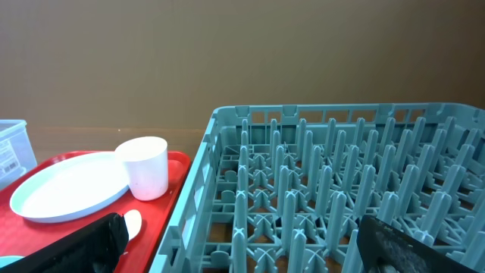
| depth at the red tray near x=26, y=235 | 0.329 m. |
| the red tray alignment move from the tool axis | Left by 0.290 m and down by 0.187 m. |
